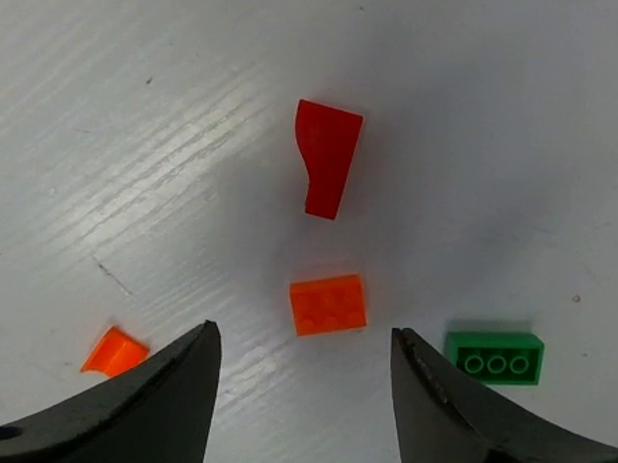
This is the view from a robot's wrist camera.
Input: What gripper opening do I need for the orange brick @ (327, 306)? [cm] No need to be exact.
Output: approx. 2 centimeters
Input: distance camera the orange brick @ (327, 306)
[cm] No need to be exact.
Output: approx. 18 centimeters
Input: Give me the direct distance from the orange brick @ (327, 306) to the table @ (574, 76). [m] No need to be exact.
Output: approx. 0.11 meters
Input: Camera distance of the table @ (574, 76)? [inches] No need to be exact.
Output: approx. 7 inches
